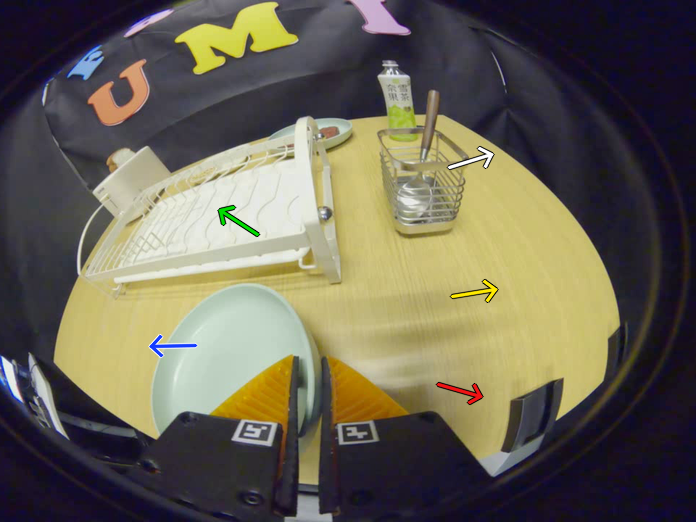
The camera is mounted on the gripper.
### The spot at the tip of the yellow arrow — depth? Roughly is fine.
20 centimetres.

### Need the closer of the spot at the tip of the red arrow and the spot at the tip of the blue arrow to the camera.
The spot at the tip of the red arrow.

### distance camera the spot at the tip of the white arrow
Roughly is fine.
37 centimetres.

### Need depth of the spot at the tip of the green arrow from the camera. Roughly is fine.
34 centimetres.

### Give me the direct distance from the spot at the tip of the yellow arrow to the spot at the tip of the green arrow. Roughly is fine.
41 centimetres.

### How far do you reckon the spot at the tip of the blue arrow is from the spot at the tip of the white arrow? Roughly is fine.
70 centimetres.

